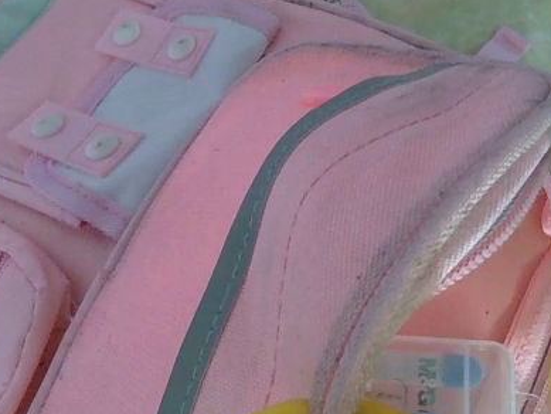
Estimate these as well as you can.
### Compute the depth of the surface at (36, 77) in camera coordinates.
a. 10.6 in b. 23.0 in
a.

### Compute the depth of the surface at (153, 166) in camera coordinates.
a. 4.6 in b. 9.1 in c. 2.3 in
b.

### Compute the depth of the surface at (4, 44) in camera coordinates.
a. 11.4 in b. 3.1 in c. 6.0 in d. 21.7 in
a.

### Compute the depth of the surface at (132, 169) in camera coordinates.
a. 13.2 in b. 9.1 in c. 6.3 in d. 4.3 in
b.

